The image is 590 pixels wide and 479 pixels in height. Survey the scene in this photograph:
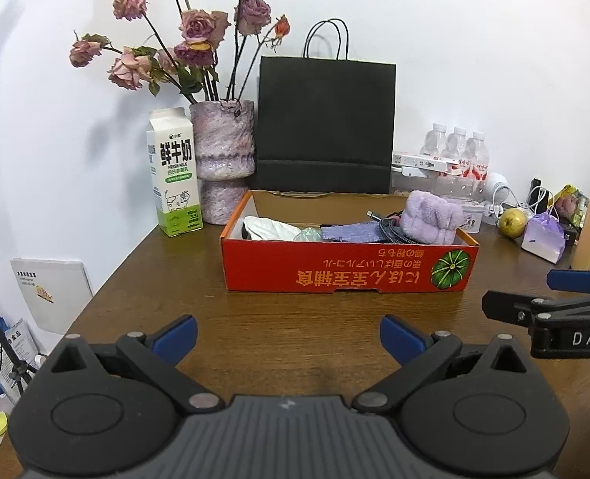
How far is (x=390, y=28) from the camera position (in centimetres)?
49.6

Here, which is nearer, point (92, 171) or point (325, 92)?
point (325, 92)

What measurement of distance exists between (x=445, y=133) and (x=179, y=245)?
642 mm

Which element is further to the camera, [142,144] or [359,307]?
[142,144]

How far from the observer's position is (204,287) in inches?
13.80

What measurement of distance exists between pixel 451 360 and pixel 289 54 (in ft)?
2.046

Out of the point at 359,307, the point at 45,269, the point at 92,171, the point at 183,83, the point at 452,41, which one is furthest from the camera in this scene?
the point at 45,269

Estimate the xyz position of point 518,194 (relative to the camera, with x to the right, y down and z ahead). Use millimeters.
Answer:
(671, -140, 663)

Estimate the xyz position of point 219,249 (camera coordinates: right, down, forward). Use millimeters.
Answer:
(-121, 16, 450)

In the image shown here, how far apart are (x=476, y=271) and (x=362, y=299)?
224mm

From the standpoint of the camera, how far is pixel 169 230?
0.486 m

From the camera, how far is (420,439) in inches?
1.69

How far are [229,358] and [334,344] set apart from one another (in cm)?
10.1

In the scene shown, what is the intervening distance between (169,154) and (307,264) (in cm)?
30.9

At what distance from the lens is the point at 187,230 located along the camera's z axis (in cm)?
51.1

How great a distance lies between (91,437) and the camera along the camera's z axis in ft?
0.119

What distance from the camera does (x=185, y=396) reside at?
0.190 ft

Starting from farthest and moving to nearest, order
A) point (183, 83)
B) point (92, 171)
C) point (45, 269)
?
point (45, 269)
point (92, 171)
point (183, 83)

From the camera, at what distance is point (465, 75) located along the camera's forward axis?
53.5cm

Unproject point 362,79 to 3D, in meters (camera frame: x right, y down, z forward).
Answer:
(0.121, -0.287, 0.449)

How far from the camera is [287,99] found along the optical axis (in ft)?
1.539

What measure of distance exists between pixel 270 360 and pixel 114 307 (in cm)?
21.1
